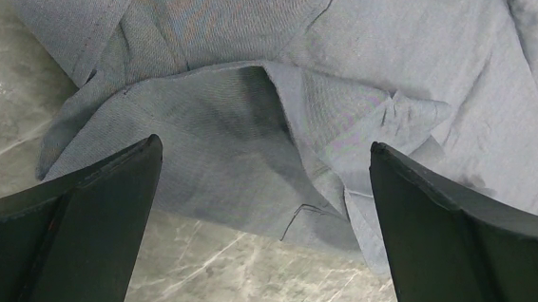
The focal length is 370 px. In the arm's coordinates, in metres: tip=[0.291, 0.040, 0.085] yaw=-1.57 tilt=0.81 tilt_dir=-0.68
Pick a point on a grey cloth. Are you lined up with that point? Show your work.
Grey cloth: at (277, 23)
Spot straight below the gripper: (208, 111)
Error right in the image ≈ 0.040 m
Error up in the image ≈ 0.045 m
Image right, in the arm's axes = (cos(yaw), sin(yaw)) = (cos(-1.57), sin(-1.57)) = (0.001, -1.000)
Image up, in the arm's axes = (-sin(yaw), cos(yaw)) = (1.000, 0.001)
Move = error right · image right + error up · image up = 0.040 · (0.001, -1.000) + 0.045 · (1.000, 0.001) = (0.045, -0.040) m
Goal = tip + move = (0.291, 0.040) + (0.045, -0.040) = (0.336, 0.000) m
Length of the move = √(0.045² + (-0.040)²) = 0.060 m
Lined up (within 0.02 m)? 0.060 ≥ 0.02, so no
